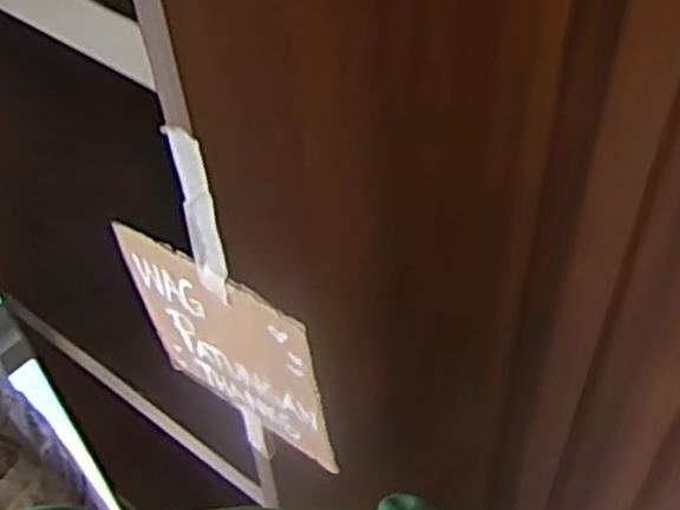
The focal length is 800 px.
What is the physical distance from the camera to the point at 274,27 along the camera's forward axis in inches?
16.17

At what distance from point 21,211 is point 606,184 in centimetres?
63.8

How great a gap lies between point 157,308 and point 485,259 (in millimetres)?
318

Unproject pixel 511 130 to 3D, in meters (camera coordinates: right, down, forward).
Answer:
(0.149, -0.108, 0.679)

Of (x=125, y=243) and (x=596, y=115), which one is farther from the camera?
(x=596, y=115)

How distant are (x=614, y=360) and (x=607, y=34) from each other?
362mm

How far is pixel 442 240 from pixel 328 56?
265 millimetres

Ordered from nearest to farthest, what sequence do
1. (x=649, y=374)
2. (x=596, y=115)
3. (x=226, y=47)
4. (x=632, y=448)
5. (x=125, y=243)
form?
(x=226, y=47) < (x=125, y=243) < (x=596, y=115) < (x=649, y=374) < (x=632, y=448)

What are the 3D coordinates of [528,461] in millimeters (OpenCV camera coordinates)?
(237, 259, 986)

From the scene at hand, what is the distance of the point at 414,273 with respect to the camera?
668 millimetres

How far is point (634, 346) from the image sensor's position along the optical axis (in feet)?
2.514

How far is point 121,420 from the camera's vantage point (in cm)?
124.4

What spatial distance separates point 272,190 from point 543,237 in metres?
0.373

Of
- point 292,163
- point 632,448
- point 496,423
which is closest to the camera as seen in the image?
point 292,163

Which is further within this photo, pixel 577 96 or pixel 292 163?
pixel 577 96

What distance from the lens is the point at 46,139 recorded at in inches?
34.98

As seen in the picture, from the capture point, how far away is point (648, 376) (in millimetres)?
777

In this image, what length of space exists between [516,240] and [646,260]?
12.8 cm

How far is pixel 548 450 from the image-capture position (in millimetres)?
957

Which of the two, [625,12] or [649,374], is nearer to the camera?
[625,12]

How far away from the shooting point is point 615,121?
2.042ft

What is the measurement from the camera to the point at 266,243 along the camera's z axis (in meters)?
0.490

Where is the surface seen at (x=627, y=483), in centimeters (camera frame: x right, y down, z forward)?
(33.2, 26.4, 89.7)
